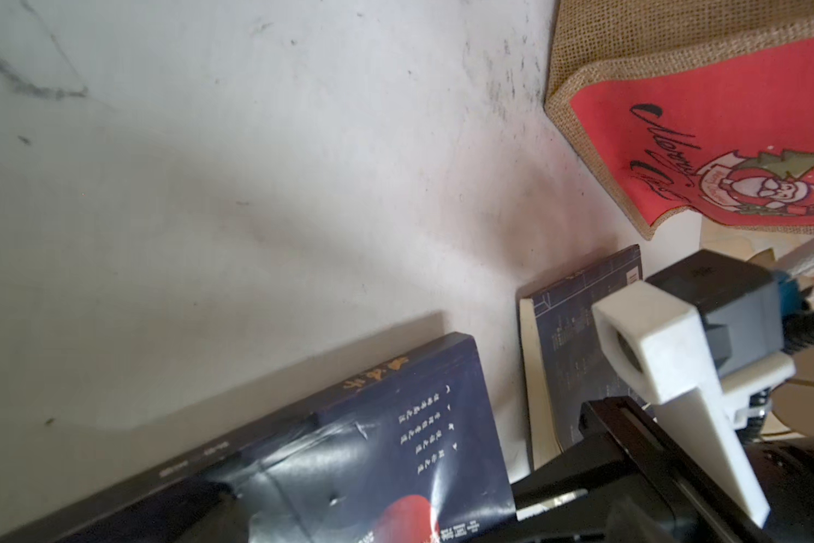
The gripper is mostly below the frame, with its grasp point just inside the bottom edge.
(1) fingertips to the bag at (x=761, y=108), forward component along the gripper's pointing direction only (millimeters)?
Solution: Something like 153 millimeters.
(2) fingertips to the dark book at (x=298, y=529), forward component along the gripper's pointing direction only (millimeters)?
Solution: Something like 7 millimeters.
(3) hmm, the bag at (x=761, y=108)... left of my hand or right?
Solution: Looks like right.
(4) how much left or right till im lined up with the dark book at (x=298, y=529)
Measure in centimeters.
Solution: Looks like 4 centimeters to the left.
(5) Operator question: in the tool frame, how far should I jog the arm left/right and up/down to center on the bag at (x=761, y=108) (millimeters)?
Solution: Shift 175 millimeters to the right and 91 millimeters up.
